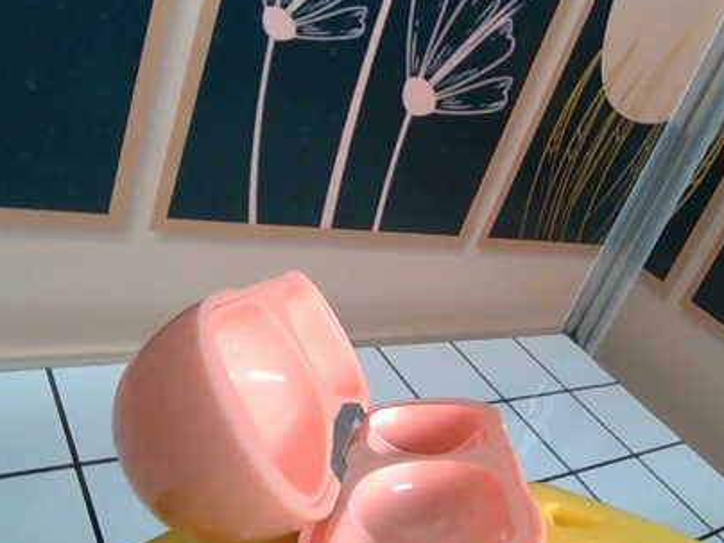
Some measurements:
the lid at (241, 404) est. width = 2.3 centimetres
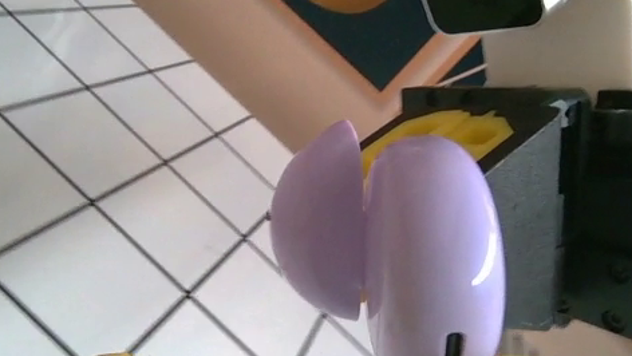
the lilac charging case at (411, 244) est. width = 4.9 centimetres
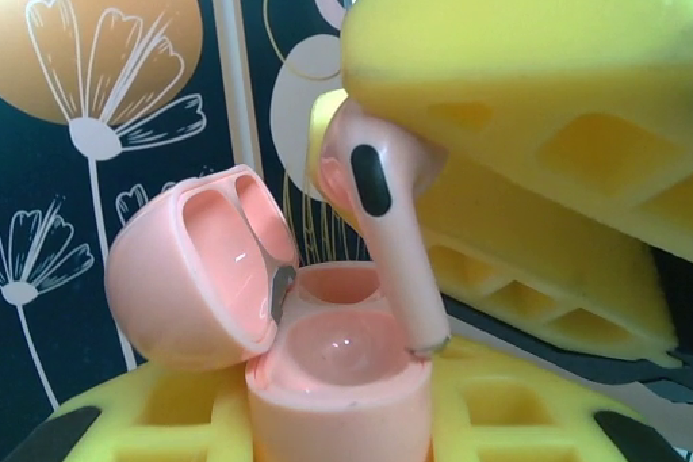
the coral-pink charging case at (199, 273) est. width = 2.3 centimetres
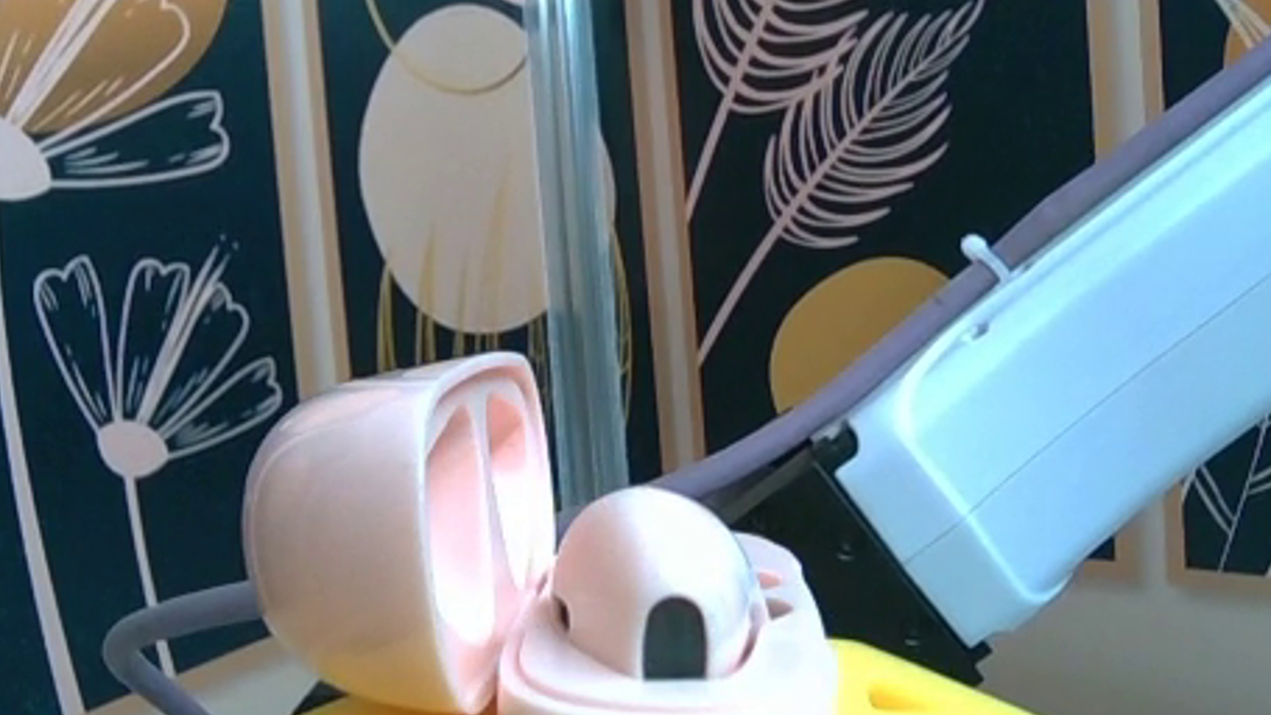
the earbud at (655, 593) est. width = 1.3 centimetres
